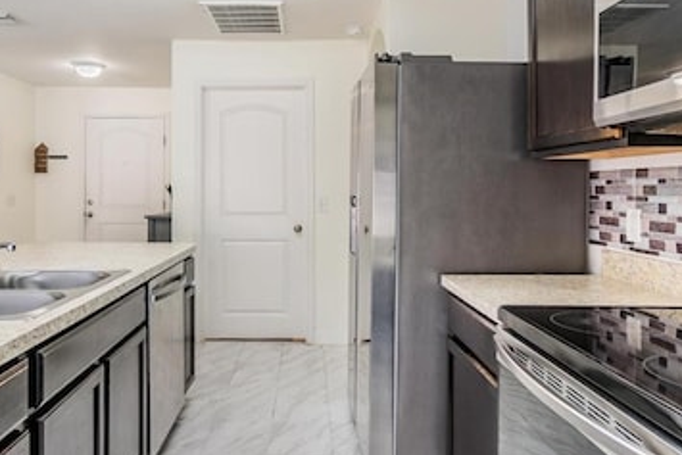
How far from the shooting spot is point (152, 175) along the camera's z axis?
6.29 m

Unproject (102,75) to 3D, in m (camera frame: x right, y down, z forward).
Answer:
(-2.42, -1.54, 5.61)

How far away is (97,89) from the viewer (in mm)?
6166

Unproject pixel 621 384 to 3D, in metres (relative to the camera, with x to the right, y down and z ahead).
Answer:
(0.48, 0.27, 1.08)

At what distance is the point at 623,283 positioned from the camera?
2154 millimetres

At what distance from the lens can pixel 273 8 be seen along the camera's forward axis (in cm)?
354

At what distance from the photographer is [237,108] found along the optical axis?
4487 millimetres

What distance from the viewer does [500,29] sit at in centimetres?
330

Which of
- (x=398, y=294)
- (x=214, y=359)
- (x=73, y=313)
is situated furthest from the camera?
(x=214, y=359)

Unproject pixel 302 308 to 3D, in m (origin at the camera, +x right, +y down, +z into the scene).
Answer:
(-0.32, 0.64, 4.67)

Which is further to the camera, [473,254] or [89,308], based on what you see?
[473,254]

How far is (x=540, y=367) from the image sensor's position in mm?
1361

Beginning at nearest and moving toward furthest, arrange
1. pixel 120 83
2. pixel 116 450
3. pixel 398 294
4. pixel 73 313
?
pixel 73 313 → pixel 116 450 → pixel 398 294 → pixel 120 83

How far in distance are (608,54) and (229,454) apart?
2218mm

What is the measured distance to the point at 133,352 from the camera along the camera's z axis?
215 centimetres

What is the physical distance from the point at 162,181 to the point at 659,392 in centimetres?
591

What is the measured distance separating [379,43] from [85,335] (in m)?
2.76

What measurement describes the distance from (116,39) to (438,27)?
8.18ft

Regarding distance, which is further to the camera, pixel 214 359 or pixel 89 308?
pixel 214 359

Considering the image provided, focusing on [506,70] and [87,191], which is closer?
[506,70]

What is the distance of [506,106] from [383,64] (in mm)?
513

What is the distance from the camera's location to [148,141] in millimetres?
6300

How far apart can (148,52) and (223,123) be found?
969 millimetres
